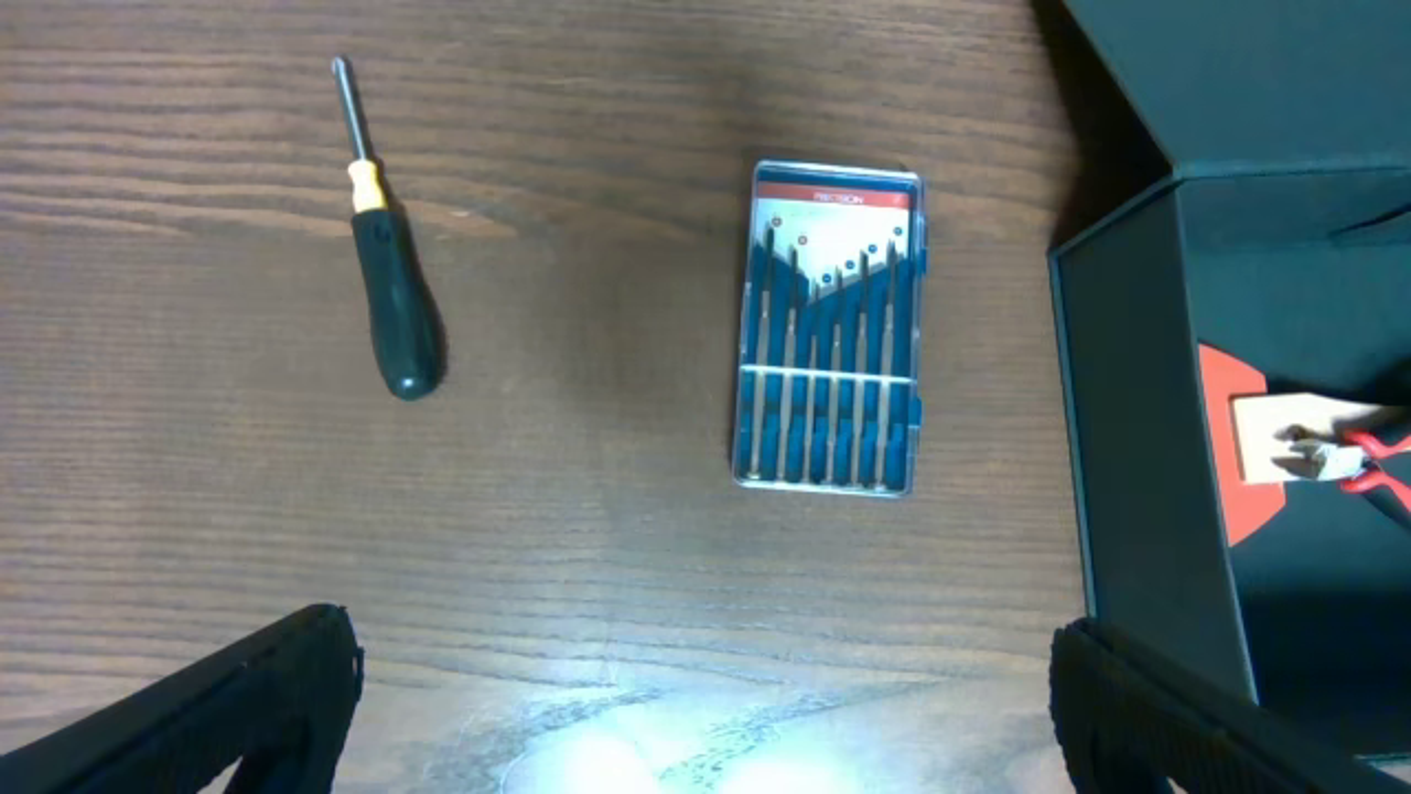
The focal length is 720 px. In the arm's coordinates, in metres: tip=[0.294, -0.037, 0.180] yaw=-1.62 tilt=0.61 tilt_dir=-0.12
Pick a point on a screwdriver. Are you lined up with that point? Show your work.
Screwdriver: pixel (408, 351)
Going straight down, the gripper lands at: (685, 553)
Offset right in the image ≈ -0.106 m
Offset up in the image ≈ 0.075 m
Image right, in the arm's axes = (cos(yaw), sin(yaw)) = (cos(-1.62), sin(-1.62)) = (-0.049, -0.999)
Image up, in the arm's axes = (-sin(yaw), cos(yaw)) = (0.999, -0.049)
Move = offset right · image right + offset up · image up = -0.106 · (-0.049, -0.999) + 0.075 · (0.999, -0.049) = (0.080, 0.102) m
Goal = tip + move = (0.294, -0.037) + (0.080, 0.102) = (0.374, 0.065) m
Length of the move = √(0.080² + 0.102²) = 0.130 m
Lined up (within 0.02 m)? 0.130 ≥ 0.02, so no
